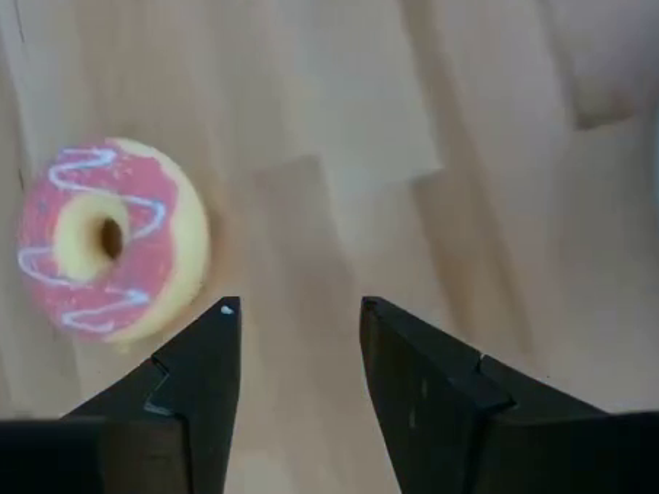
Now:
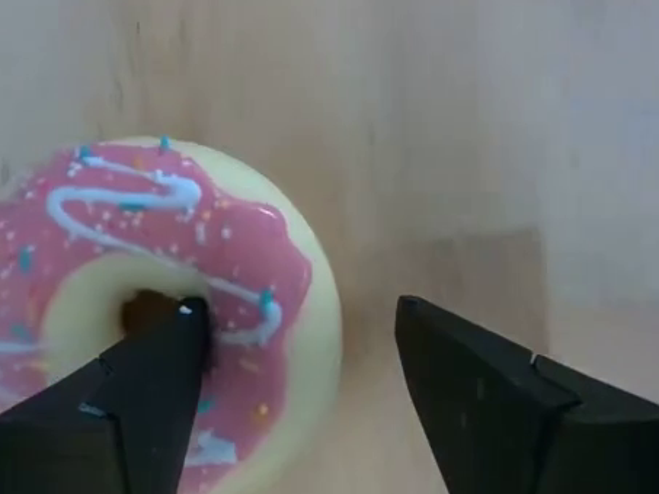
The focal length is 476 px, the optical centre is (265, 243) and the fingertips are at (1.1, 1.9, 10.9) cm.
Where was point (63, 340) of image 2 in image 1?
[62, 244]
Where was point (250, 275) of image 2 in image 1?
[144, 191]
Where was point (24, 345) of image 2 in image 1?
[45, 248]
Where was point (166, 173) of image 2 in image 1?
[99, 148]
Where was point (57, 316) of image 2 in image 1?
[58, 230]
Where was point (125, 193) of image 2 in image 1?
[82, 162]
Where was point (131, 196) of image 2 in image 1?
[85, 163]
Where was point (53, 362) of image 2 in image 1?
[59, 257]
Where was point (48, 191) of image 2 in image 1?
[50, 165]
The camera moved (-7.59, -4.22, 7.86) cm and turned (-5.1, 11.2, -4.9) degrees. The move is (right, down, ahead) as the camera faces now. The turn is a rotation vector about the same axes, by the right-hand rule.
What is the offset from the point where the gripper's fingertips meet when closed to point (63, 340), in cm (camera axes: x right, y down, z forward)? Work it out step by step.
Same point in image 1: (62, 244)
Lens distortion: small
Without the rotation = (62, 244) rotated by (5.1, -11.2, 4.9) degrees = (-59, 175)
Shift in y = 175 - 340 = -165 px
Pixels from centre = 175 - 243 = -68 px
Depth = (focal length · move down - pixels from centre · move ahead) / shift = (476 · (-4.22) - (-68) · 7.86) / (-165) = (-2008.72 - (-534.48)) / (-165) = -1474.24 / (-165) = 8.9 cm
Right of the camera = (x - centre x) · depth / focal length = (63 - 265) · 8.9 / 476 = -3.8 cm
Down from the camera = (y - centre y) · depth / focal length = (340 - 243) · 8.9 / 476 = 1.8 cm
From the fingertips = (right, down, depth) - fingertips = (-3.8, 1.8, 8.9) - (1.1, 1.9, 10.9) = (-4.9, -0.1, -2.0) cm
Would the fingertips close on that exact spot? maybe
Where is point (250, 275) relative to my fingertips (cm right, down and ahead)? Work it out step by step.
Same point in image 1: (144, 191)
Lens distortion: small
Without the rotation = (144, 191) rotated by (5.1, -11.2, 4.9) degrees = (43, 127)
Shift in x = 43 - 250 = -207 px
Pixels from centre = 43 - 265 = -222 px
Depth = (focal length · move right - pixels from centre · move ahead) / shift = (476 · (-7.59) - (-222) · 7.86) / (-207) = (-3612.84 - (-1744.92)) / (-207) = -1867.92 / (-207) = 9.0 cm
Right of the camera = (x - centre x) · depth / focal length = (250 - 265) · 9.0 / 476 = -0.3 cm
Down from the camera = (y - centre y) · depth / focal length = (275 - 243) · 9.0 / 476 = 0.6 cm
From the fingertips = (right, down, depth) - fingertips = (-0.3, 0.6, 9.0) - (1.1, 1.9, 10.9) = (-1.4, -1.3, -1.9) cm
Would the fingertips close on that exact spot? no
